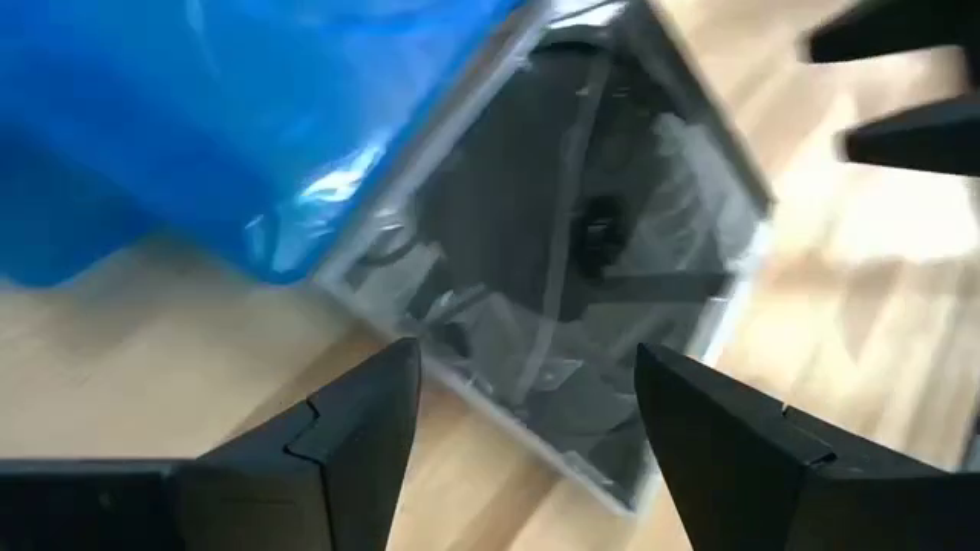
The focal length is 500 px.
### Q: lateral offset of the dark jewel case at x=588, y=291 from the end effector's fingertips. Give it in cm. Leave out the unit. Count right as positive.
2.0

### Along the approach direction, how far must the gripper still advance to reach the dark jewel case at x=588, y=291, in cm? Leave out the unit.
5.3

